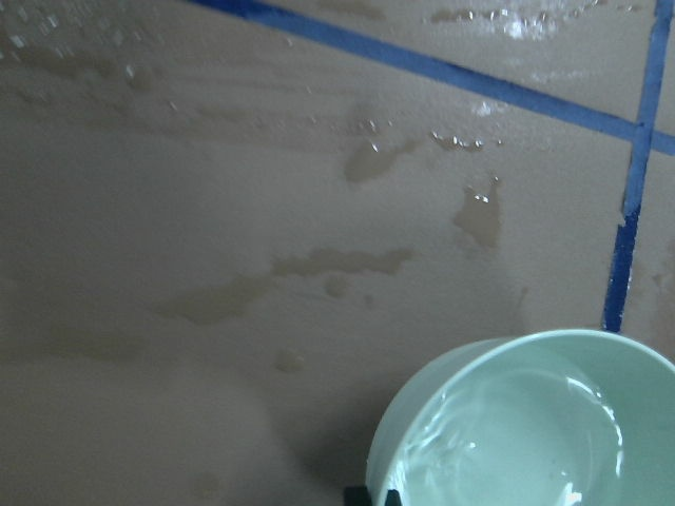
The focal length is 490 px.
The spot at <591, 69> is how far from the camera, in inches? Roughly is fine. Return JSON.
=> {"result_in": 9}
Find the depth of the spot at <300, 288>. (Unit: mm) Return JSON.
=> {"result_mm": 206}
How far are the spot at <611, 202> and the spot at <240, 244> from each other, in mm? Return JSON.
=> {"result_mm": 173}
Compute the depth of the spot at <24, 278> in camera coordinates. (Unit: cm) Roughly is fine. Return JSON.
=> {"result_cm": 19}
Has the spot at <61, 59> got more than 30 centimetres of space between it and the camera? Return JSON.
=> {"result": false}
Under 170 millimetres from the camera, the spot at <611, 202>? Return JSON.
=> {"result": false}
